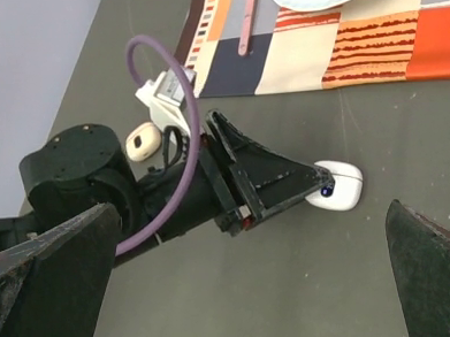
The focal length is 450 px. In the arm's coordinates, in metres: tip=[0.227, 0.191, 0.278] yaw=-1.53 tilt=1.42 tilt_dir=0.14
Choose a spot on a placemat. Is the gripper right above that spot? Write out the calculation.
Placemat: at (431, 22)
Where the gripper would land: (443, 322)
Offset right in the image ≈ 0.046 m, ignoring height (the point only appears left of the landing spot because of the viewpoint)
Offset up in the image ≈ 0.275 m
Image right, in the arm's axes = (cos(yaw), sin(yaw)) = (cos(-1.53), sin(-1.53)) = (0.041, -0.999)
Image up, in the arm's axes = (-sin(yaw), cos(yaw)) = (0.999, 0.041)
Move = offset right × image right + offset up × image up = 0.046 × (0.041, -0.999) + 0.275 × (0.999, 0.041) = (0.277, -0.035) m
Goal = tip + move = (0.227, 0.191) + (0.277, -0.035) = (0.504, 0.156) m
Length of the move = √(0.277² + (-0.035)²) = 0.279 m
Lined up (within 0.02 m)? 0.279 ≥ 0.02, so no
